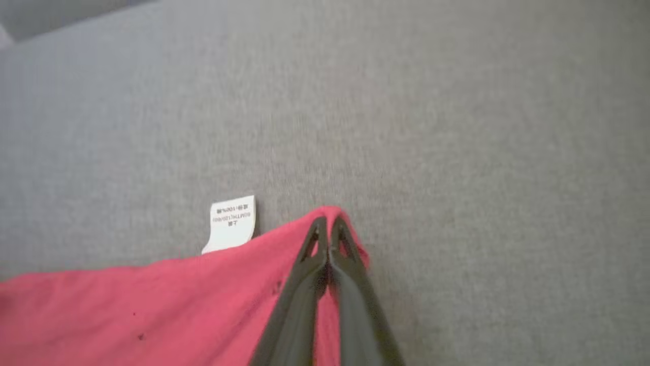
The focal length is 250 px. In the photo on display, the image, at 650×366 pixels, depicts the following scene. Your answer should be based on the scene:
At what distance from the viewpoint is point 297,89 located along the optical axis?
156 mm

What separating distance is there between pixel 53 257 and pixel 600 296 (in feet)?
0.990

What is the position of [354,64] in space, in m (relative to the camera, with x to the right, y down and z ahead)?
(0.018, -0.087, 0.158)

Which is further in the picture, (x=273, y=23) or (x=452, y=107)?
(x=273, y=23)

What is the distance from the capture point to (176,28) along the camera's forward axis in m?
0.183

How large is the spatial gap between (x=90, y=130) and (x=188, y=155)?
81mm

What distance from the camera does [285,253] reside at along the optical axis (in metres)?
0.128

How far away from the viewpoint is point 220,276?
0.132 meters

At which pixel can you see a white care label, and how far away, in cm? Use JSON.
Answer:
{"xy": [232, 222], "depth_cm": 13.6}

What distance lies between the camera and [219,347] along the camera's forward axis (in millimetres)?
122

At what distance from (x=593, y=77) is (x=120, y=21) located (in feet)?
1.116

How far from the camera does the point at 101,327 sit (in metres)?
0.132

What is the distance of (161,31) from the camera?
18.3cm

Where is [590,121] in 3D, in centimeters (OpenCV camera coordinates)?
(15.2, -4.6, 13.6)

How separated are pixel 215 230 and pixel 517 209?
0.160m

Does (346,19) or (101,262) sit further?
(346,19)

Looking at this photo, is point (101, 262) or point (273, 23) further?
point (273, 23)

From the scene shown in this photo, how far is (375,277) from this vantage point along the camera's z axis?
0.126 meters
